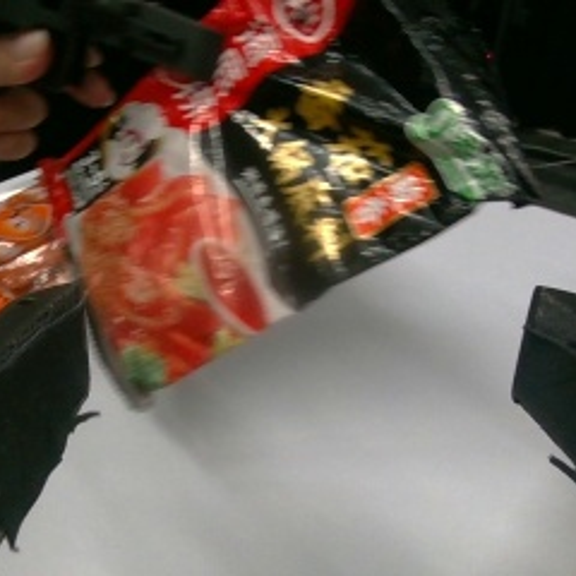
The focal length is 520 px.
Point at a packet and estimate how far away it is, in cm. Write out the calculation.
Pixel: (258, 181)
Edge pixels: (75, 258), (463, 53)
Apparent size = √((463 − 75)² + (258 − 53)²) = 439 px
Real size ≈ 18.9 cm
Distance = focal length × real size / apparent size = 520 × 18.9 / 439 = 22.4 cm
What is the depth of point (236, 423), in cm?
30.2
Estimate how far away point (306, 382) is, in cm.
32.3
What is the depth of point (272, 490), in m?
0.27
